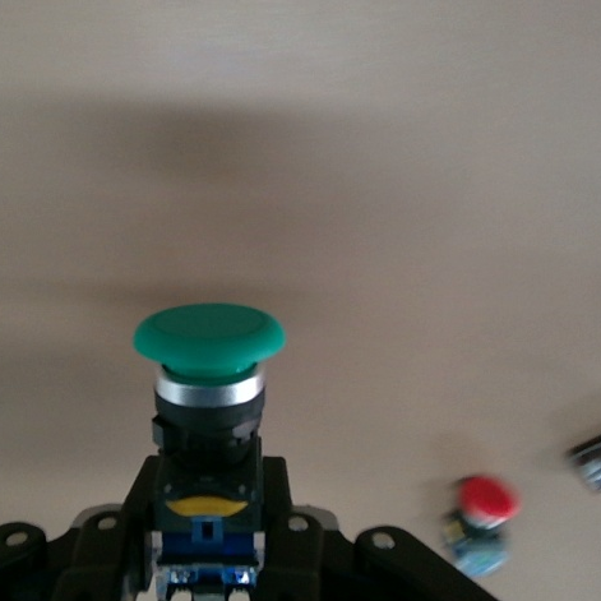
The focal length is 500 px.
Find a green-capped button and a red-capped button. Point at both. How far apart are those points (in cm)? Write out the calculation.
Green-capped button: pixel (206, 343), depth ≈ 13.1 cm
Red-capped button: pixel (490, 503), depth ≈ 36.0 cm
Gap in the image plane ≈ 23.1 cm
Depth gap = 36.0 − 13.1 = 22.9 cm
Straight-line distance = √(gap in the image plane² + depth gap²) = √(23.1² + 22.9²) = 32.5 cm
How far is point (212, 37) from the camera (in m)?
0.251
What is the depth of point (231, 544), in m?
0.123
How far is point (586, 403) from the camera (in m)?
0.356
